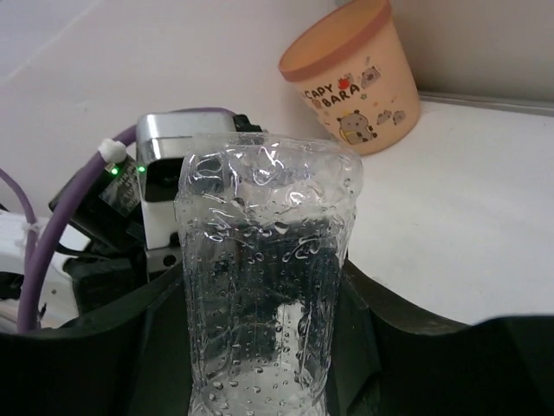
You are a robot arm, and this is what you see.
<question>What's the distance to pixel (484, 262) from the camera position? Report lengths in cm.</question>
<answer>around 45.0 centimetres</answer>
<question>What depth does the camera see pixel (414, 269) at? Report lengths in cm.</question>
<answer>around 50.4 centimetres</answer>
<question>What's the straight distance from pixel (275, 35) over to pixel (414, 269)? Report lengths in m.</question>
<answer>around 0.590 metres</answer>
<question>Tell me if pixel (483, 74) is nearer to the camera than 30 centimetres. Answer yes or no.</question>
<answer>no</answer>
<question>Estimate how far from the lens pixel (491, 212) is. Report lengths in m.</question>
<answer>around 0.491 metres</answer>
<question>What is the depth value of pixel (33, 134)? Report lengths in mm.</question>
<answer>around 657 millimetres</answer>
